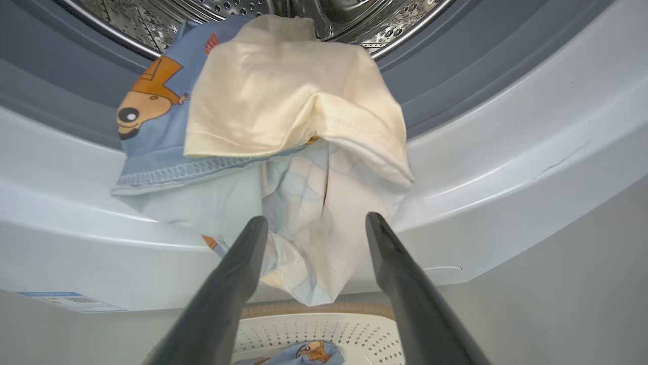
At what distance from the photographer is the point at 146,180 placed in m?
0.10

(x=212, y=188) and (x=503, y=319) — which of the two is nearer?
(x=212, y=188)

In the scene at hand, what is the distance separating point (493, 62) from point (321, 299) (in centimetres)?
17.0

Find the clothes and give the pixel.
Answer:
[283, 116]

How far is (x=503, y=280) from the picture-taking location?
0.40 meters

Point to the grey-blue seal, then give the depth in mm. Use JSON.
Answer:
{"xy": [455, 66], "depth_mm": 114}

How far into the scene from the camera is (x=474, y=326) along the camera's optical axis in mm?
358

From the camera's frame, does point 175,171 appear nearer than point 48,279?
Yes

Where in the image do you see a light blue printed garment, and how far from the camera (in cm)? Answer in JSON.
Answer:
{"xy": [152, 127], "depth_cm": 11.2}

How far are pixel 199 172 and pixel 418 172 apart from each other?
13.0 centimetres

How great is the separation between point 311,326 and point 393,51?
0.28 meters

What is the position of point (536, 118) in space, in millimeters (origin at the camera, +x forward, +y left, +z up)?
(135, -121, 33)

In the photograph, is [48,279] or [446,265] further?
[446,265]

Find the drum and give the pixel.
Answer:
(390, 25)

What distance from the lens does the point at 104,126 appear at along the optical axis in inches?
4.63

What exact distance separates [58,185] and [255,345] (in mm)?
273

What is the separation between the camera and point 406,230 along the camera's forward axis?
190 mm

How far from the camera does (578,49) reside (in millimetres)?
104

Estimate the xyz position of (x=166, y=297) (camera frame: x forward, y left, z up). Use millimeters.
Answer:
(269, 172, -134)

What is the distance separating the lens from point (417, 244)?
21.8cm

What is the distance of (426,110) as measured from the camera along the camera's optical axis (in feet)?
0.39
